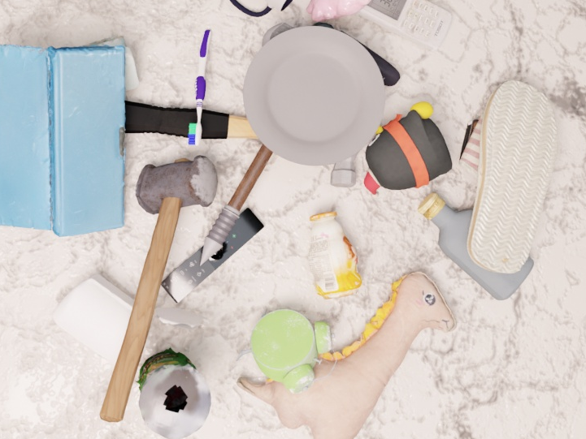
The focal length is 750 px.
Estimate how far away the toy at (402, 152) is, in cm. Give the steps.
Edges: (363, 182), (448, 148)
Physical span across the view ≈ 11.9 cm
Apparent span = √((448 − 363)² + (182 − 148)²) = 92 px
Distance from the camera = focal length × physical span / apparent span = 750 × 11.9 / 92 = 97.0 cm
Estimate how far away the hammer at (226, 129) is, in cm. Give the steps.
Edges: (126, 108), (356, 169)
Physical span across the view ≈ 31.5 cm
Apparent span = √((356 − 126)² + (169 − 108)²) = 238 px
Distance from the camera = focal length × physical span / apparent span = 750 × 31.5 / 238 = 99.3 cm
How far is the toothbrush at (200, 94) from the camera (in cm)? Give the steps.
Edges: (206, 29), (194, 145)
Physical span across the view ≈ 15.2 cm
Apparent span = √((206 − 194)² + (145 − 29)²) = 117 px
Distance from the camera = focal length × physical span / apparent span = 750 × 15.2 / 117 = 97.4 cm
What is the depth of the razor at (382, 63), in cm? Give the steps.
Edges: (319, 21), (394, 85)
Physical span across the view ≈ 13.4 cm
Apparent span = √((394 − 319)² + (85 − 21)²) = 99 px
Distance from the camera = focal length × physical span / apparent span = 750 × 13.4 / 99 = 101.5 cm
